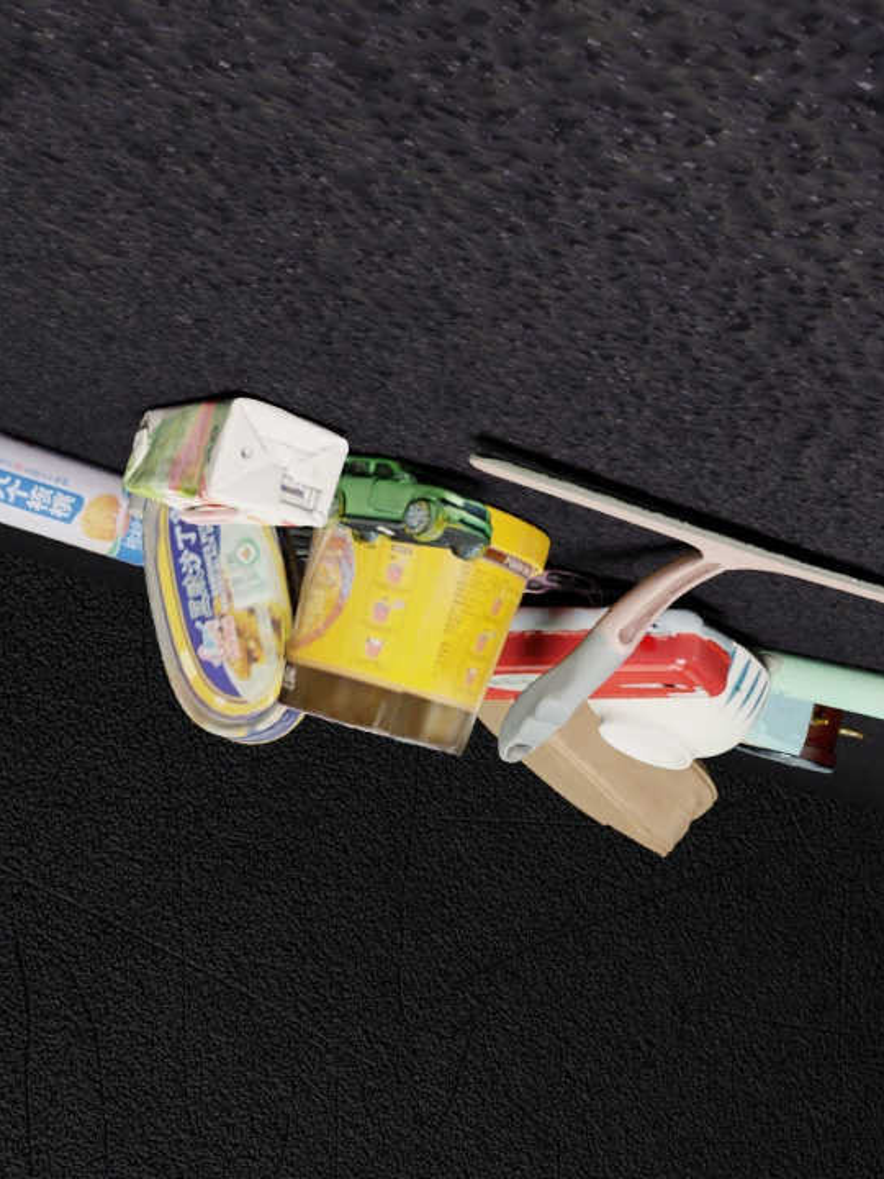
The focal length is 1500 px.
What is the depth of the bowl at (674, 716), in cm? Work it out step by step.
Edge pixels: (733, 640), (634, 759)
True size ≈ 9.3 cm
Apparent size = √((733 - 634)² + (759 - 640)²) = 155 px
Depth = focal length · true size / apparent size = 1500 · 9.3 / 155 = 90.0 cm
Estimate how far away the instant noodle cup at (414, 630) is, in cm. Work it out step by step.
Edge pixels: (494, 507), (426, 748)
True size ≈ 12.1 cm
Apparent size = √((494 - 426)² + (748 - 507)²) = 250 px
Depth = focal length · true size / apparent size = 1500 · 12.1 / 250 = 72.6 cm
